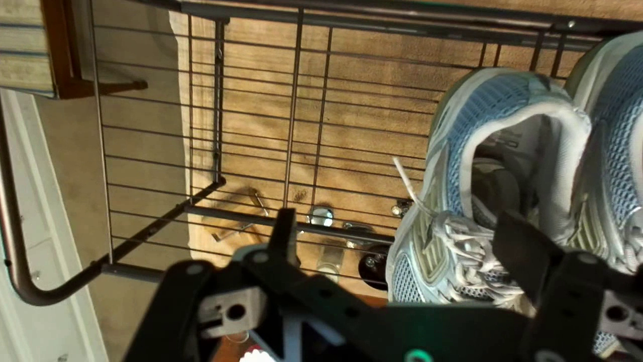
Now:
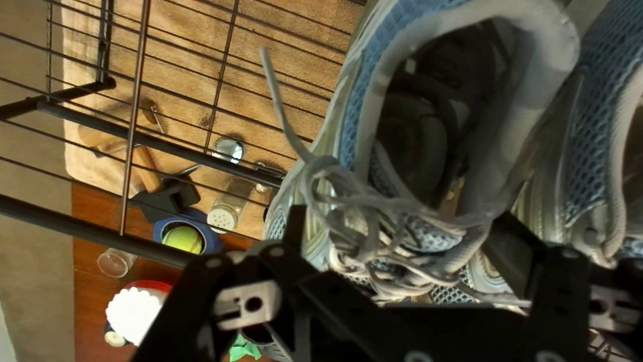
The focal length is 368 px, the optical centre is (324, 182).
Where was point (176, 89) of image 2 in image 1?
[272, 176]
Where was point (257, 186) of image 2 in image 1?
[347, 243]
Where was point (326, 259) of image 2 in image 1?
[450, 280]
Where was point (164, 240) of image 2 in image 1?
hidden
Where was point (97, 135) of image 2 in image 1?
[218, 222]
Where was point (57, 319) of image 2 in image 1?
out of view
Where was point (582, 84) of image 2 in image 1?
[604, 133]
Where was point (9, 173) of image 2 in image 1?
hidden
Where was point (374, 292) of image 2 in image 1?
[491, 299]
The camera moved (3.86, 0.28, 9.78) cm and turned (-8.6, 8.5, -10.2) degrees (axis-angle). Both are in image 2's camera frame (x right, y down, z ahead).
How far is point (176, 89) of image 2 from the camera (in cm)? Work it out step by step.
Match in image 1: (272, 176)
Lens distortion: small
With the camera's turn undone = (272, 176) rotated by (8.6, -8.5, 10.2) degrees = (221, 105)
Shift in x = 221 − 176 = 45 px
Pixels from centre = 221 − 324 = -103 px
Depth = (focal length × move right − pixels from centre × move ahead) ÷ shift = (368 × 3.86 − (-103) × 9.78) ÷ 45 = (1420.48 − (-1007.34)) ÷ 45 = 2427.82 ÷ 45 = 54.0 cm
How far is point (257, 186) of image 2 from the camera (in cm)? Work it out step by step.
Match in image 1: (347, 243)
Lens distortion: small
With the camera's turn undone = (347, 243) rotated by (8.6, -8.5, 10.2) degrees = (286, 186)
Shift in x = 286 − 257 = 29 px
Pixels from centre = 286 − 324 = -38 px
Depth = (focal length × move right − pixels from centre × move ahead) ÷ shift = (368 × 3.86 − (-38) × 9.78) ÷ 29 = (1420.48 − (-371.64)) ÷ 29 = 1792.12 ÷ 29 = 61.8 cm
